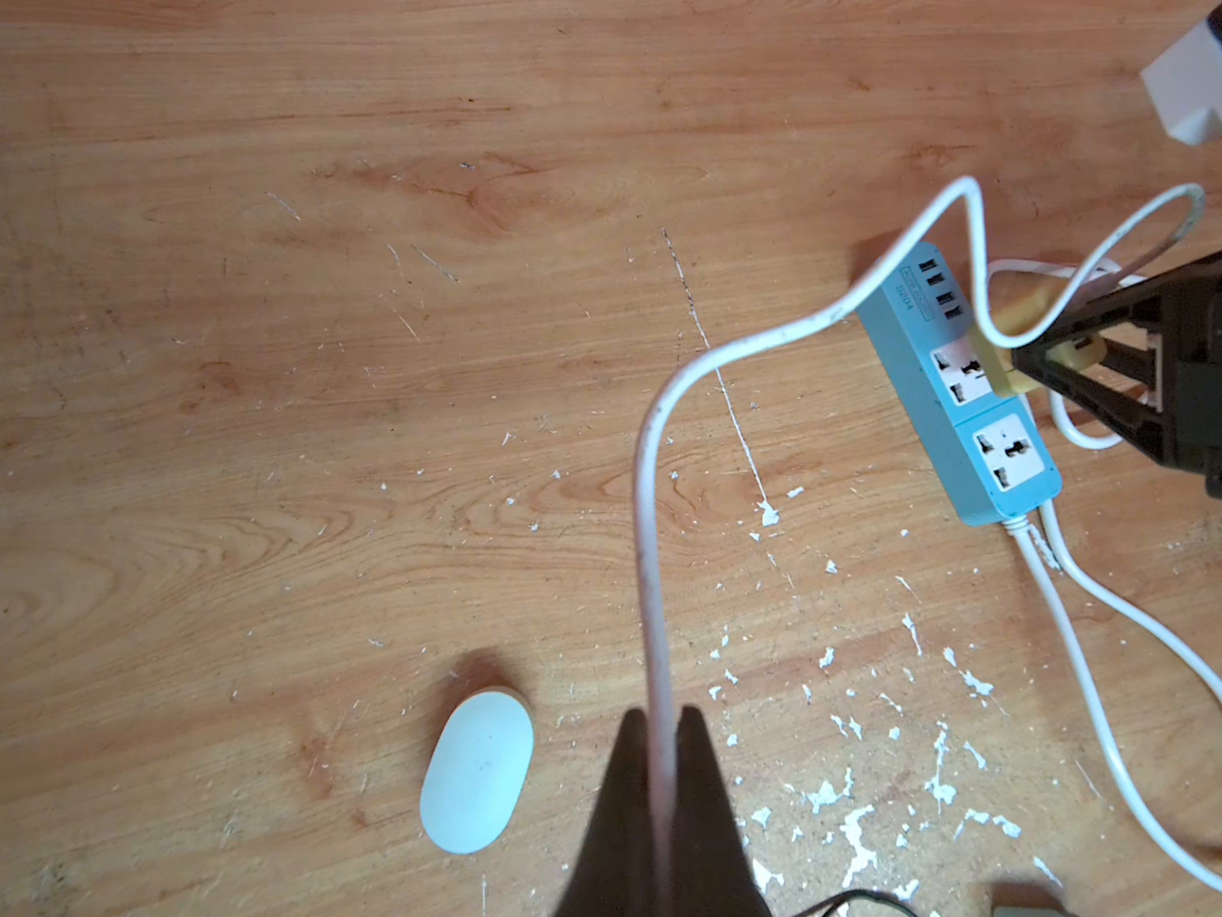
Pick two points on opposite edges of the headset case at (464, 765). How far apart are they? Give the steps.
True span ≈ 4.1 cm
Opposite edges: (433, 754), (522, 787)
Apparent span = √((522 − 433)² + (787 − 754)²) = 95 px
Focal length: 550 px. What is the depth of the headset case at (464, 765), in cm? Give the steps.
Distance from the camera = focal length × true span ÷ apparent span = 550 × 4.1 ÷ 95 = 23.7 cm
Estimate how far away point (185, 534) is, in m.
0.267
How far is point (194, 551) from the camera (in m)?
0.265
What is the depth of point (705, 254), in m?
0.352
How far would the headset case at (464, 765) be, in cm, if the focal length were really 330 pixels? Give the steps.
Distance from the camera = focal length × true span ÷ apparent span = 330 × 4.1 ÷ 95 = 14.2 cm
